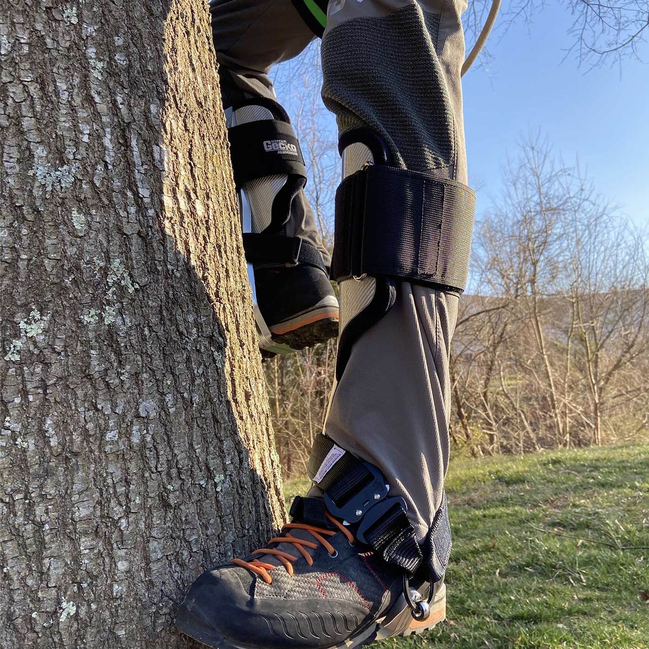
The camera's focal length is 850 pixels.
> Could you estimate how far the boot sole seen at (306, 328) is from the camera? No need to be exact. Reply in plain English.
Close to 1182 mm.
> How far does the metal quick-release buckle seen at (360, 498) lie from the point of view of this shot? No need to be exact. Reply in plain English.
854 mm.
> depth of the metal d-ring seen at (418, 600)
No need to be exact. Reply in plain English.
Looks like 873 mm.
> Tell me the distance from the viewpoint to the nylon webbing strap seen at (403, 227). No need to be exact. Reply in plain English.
Roughly 877 mm from the viewpoint.
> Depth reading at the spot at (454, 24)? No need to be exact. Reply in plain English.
About 941 mm from the camera.
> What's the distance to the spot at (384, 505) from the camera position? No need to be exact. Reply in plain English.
About 847 mm.
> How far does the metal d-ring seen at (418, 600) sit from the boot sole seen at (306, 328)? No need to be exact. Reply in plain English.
roughly 434 mm
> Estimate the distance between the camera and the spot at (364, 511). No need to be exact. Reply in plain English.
850 mm from the camera.
